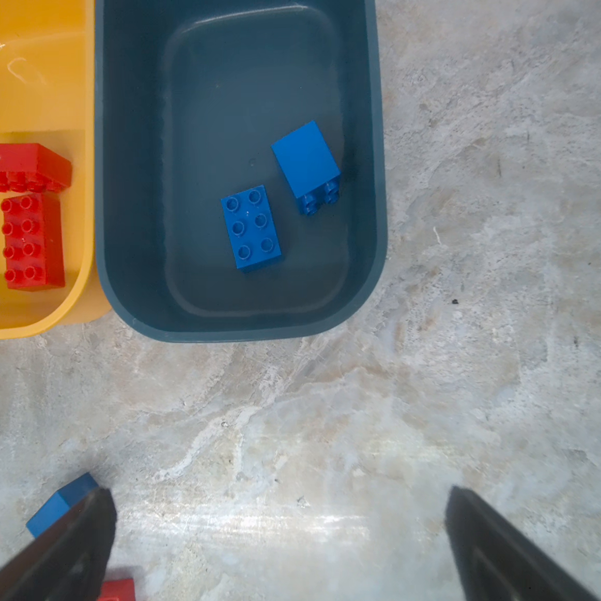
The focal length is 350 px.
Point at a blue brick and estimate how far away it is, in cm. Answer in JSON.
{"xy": [302, 151], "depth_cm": 22.2}
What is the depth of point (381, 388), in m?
0.240
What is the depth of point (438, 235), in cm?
24.2
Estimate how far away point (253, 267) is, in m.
0.243
